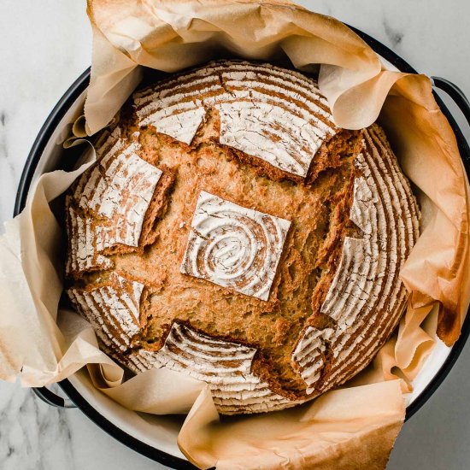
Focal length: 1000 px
The distance from the round bread loaf located at (240, 237) to point (229, 179) is 0.037 metres.
From the lens, the round bread loaf located at (240, 237) is about 0.620 metres away.
The Euclidean distance from point (255, 242) to point (58, 372) measures 0.146 metres.
Point (229, 179) is at a depth of 0.620 metres.
